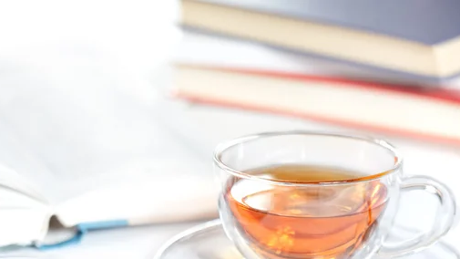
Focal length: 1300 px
distance camera the glass cup handle at (x=439, y=219)
I need it in millimeters. Number only.
=> 647
which is nearer, the spot at (x=452, y=54) or the glass teacup at (x=316, y=210)
=> glass teacup at (x=316, y=210)
what is distance of the spot at (x=361, y=249) to the camera
I need it in millimeters. Number only.
=> 630
How far from the glass teacup at (x=316, y=210) is the glass cup handle at (x=439, y=219) in millimeters? Number only.
=> 68
Compute the depth of the spot at (x=401, y=69) in camera coordinates. I need it in millimeters. Number only.
=> 847
